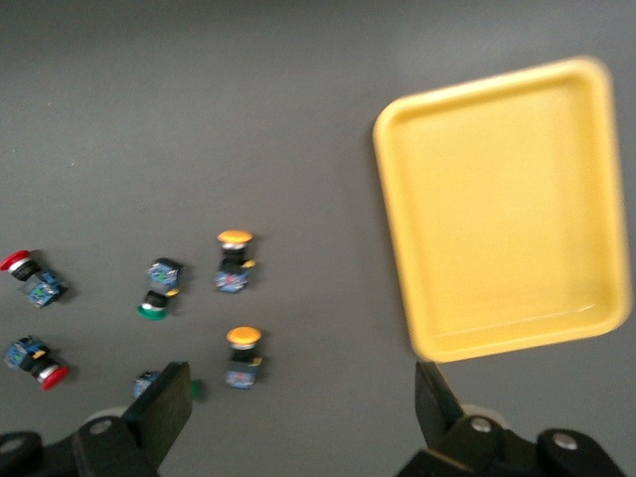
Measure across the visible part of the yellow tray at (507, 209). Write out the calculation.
Physical span ≈ 34.1 cm
Edges: (486, 78), (534, 347)
Apparent span = √((534 - 486)² + (347 - 78)²) = 273 px
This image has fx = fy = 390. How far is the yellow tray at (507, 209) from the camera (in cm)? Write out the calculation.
Depth = focal length × physical span / apparent span = 390 × 34.1 / 273 = 48.7 cm
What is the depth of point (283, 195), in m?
0.504
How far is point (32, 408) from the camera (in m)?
0.582
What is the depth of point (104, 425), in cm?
10.5
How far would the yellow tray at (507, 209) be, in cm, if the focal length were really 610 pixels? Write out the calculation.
Depth = focal length × physical span / apparent span = 610 × 34.1 / 273 = 76.2 cm
